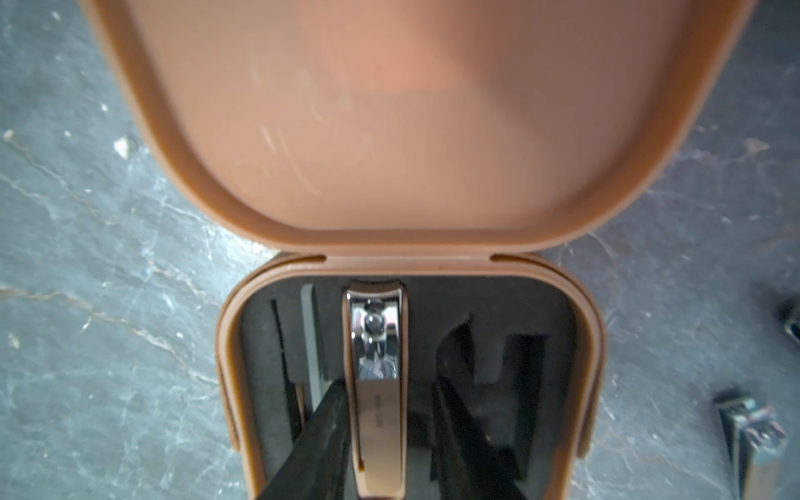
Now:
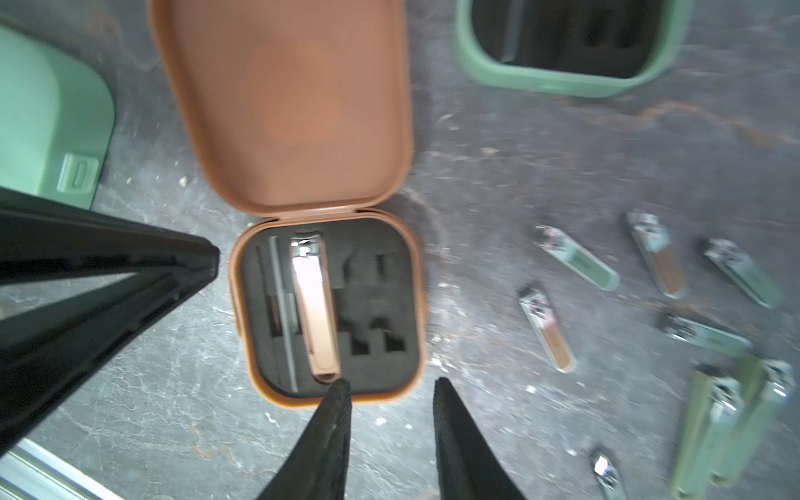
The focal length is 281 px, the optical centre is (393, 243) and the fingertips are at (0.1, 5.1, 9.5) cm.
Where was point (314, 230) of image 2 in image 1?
[393, 278]
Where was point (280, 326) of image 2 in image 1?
[309, 430]
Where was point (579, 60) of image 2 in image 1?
out of view
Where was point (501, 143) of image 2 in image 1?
[784, 131]
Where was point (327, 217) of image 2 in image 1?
[428, 265]
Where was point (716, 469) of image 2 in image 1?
out of view
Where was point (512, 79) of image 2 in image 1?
out of view
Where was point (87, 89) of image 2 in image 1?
out of view
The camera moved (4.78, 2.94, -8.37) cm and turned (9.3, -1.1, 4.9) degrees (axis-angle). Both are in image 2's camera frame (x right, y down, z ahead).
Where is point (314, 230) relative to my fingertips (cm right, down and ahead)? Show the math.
Same point in image 1: (393, 278)
Lens distortion: small
With the camera's turn undone = (393, 278) rotated by (-9.3, 1.1, -4.9) degrees = (404, 325)
Parallax in y = 325 − 230 = 95 px
Pixels from centre = 325 − 243 = 82 px
Depth = (focal length × move down − pixels from centre × move ahead) / parallax = (281 × 2.94 − 82 × (-8.37)) / 95 = (826.14 − (-686.34)) / 95 = 1512.48 / 95 = 15.9 cm
Right of the camera = (x − centre x) × depth / focal length = (314 − 393) × 15.9 / 281 = -4.5 cm
Down from the camera = (y − centre y) × depth / focal length = (230 − 243) × 15.9 / 281 = -0.7 cm
Offset = (right, down, depth) − fingertips = (-4.5, -0.7, 15.9) − (0.1, 5.1, 9.5) = (-4.6, -5.8, 6.4) cm
Between the fingers? no
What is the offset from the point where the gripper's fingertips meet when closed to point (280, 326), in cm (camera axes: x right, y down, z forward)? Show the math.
Same point in image 1: (309, 430)
Lens distortion: small
With the camera's turn undone = (309, 430) rotated by (-9.3, 1.1, -4.9) degrees = (324, 511)
Parallax in y = 511 − 326 = 185 px
Pixels from centre = 511 − 243 = 268 px
Depth = (focal length × move down − pixels from centre × move ahead) / parallax = (281 × 2.94 − 268 × (-8.37)) / 185 = (826.14 − (-2243.16)) / 185 = 3069.3 / 185 = 16.6 cm
Right of the camera ≈ -6.7 cm
Down from the camera ≈ 4.6 cm
Offset = (right, down, depth) − fingertips = (-6.7, 4.6, 16.6) − (0.1, 5.1, 9.5) = (-6.8, -0.5, 7.1) cm
Between the fingers? no
